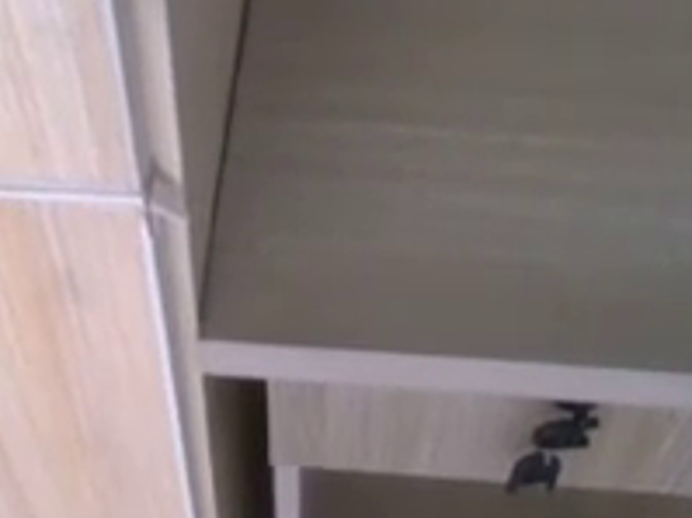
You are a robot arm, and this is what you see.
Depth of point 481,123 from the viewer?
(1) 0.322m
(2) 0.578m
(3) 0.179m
2
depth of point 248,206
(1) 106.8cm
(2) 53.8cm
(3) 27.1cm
2
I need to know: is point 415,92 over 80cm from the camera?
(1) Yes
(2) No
2
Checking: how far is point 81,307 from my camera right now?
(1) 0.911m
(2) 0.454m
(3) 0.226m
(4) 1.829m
2
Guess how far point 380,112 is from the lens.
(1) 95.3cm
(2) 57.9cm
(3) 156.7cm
2
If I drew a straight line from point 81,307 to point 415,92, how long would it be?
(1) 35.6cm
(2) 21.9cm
2
